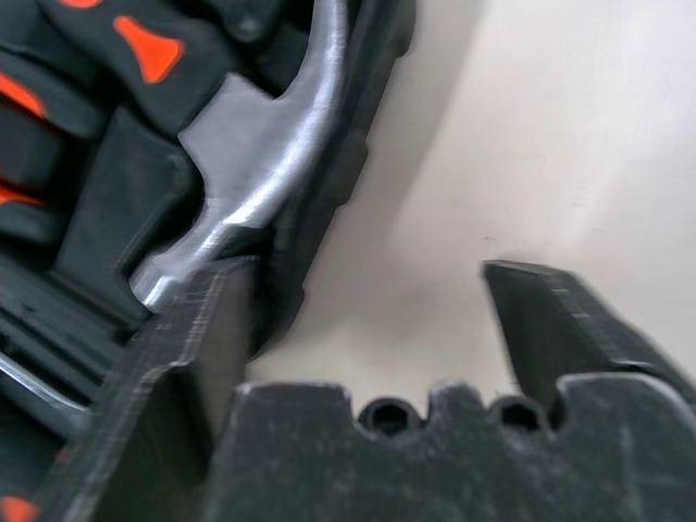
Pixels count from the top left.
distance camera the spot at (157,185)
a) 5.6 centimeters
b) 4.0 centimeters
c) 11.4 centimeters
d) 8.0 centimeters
c)
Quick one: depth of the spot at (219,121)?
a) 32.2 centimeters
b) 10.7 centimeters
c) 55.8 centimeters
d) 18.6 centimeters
b)
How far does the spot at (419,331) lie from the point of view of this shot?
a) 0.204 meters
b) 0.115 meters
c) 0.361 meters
b)
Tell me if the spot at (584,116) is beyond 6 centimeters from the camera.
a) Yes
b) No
a)
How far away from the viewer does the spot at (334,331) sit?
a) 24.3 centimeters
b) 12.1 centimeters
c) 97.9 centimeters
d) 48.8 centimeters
b)
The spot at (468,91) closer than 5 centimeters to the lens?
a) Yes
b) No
b)
